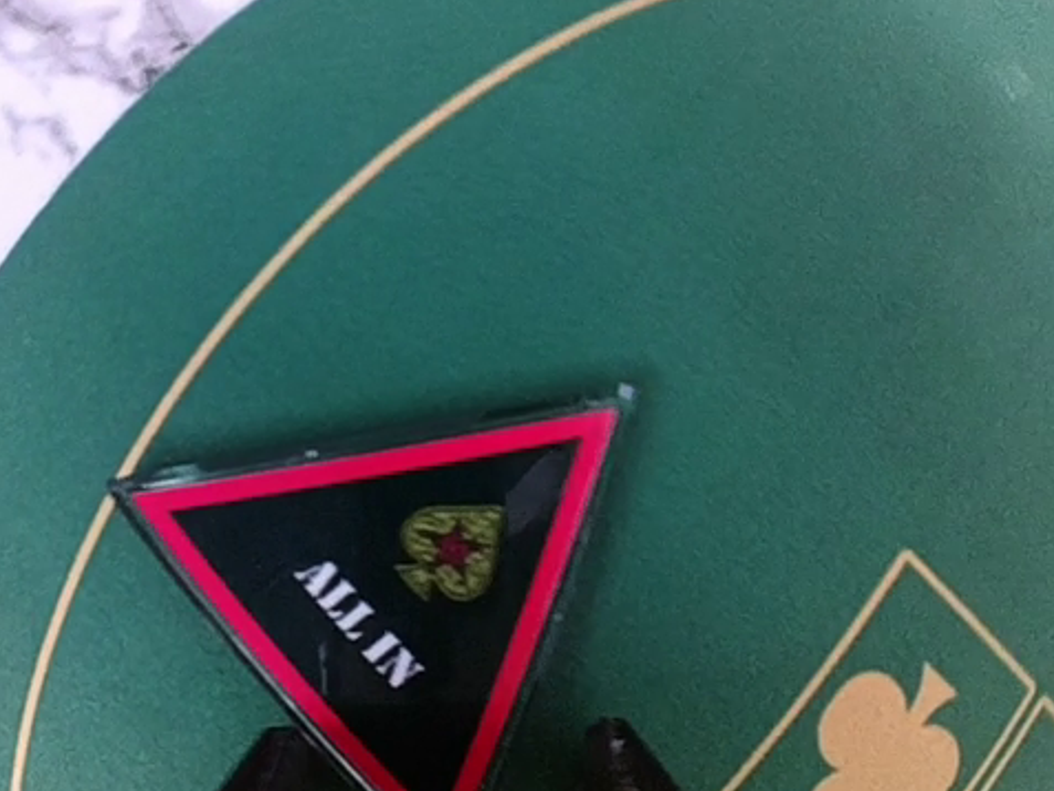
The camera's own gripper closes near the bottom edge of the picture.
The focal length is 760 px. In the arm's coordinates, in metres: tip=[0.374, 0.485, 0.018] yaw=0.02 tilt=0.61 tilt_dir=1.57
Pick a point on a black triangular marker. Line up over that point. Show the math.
Black triangular marker: at (390, 579)
Where the gripper would land: (445, 761)
Gap right in the image ~ -0.005 m
Gap up in the image ~ 0.027 m
Image right, in the arm's axes = (cos(yaw), sin(yaw)) = (cos(0.02), sin(0.02)) = (1.000, 0.020)
Image up, in the arm's axes = (-sin(yaw), cos(yaw)) = (-0.020, 1.000)
Move = gap right * image right + gap up * image up = -0.005 * (1.000, 0.020) + 0.027 * (-0.020, 1.000) = (-0.006, 0.027) m
New position = tip + move = (0.374, 0.485) + (-0.006, 0.027) = (0.368, 0.512) m
Distance to move = sqrt((-0.006)**2 + 0.027**2) = 0.028 m
Lined up before moving (within 0.02 m)? 0.028 >= 0.02, so no
